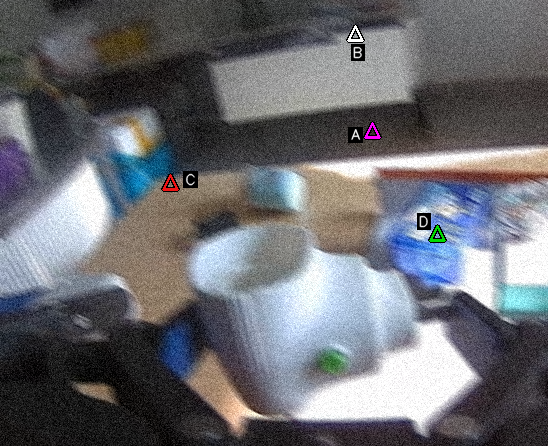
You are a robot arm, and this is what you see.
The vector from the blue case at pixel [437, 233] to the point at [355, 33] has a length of ninety-seven centimetres.
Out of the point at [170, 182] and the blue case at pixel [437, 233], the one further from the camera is the point at [170, 182].
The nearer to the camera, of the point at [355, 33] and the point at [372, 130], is the point at [355, 33].
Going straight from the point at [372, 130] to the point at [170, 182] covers one hundred two centimetres.
